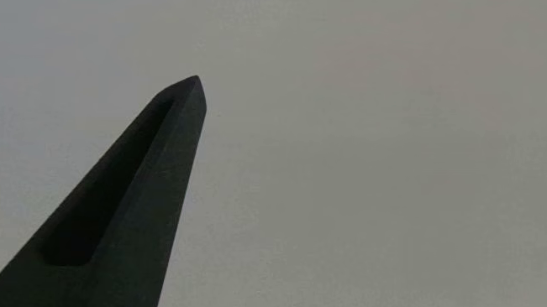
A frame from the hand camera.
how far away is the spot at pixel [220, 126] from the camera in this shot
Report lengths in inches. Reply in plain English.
Around 10.6 in.
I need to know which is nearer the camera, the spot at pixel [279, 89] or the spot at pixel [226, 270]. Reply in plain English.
The spot at pixel [226, 270] is closer to the camera.
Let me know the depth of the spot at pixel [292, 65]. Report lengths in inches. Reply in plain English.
Roughly 11.9 in from the viewpoint.
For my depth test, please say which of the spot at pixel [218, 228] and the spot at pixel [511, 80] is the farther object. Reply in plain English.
The spot at pixel [511, 80], by depth.
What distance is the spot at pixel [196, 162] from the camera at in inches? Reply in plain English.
Around 9.9 in.
